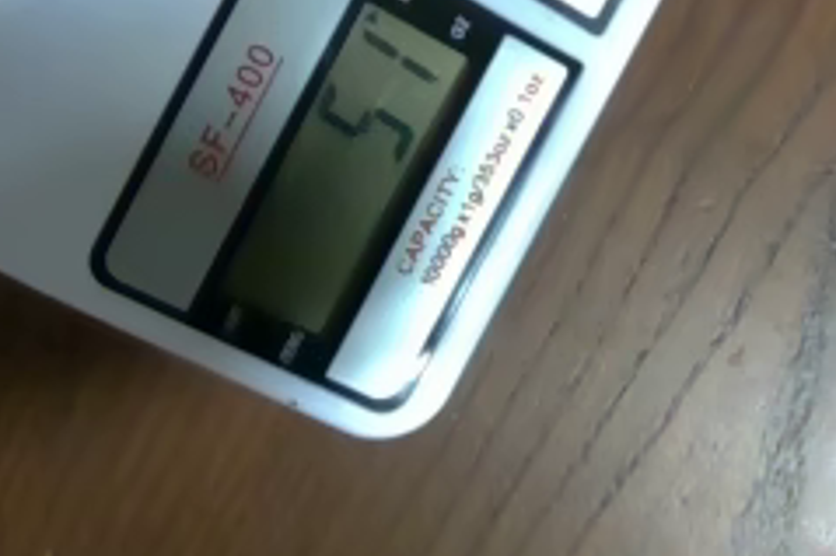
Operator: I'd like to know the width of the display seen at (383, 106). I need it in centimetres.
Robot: I'd estimate 1.9 centimetres.
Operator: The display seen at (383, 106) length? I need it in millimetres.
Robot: My estimate is 51 millimetres.
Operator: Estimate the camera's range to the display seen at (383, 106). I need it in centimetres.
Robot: The camera is 18.5 centimetres from the display seen at (383, 106).
